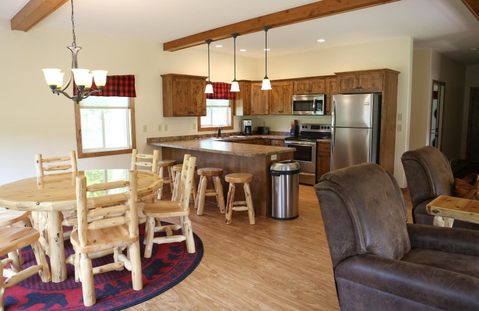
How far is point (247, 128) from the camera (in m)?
7.584
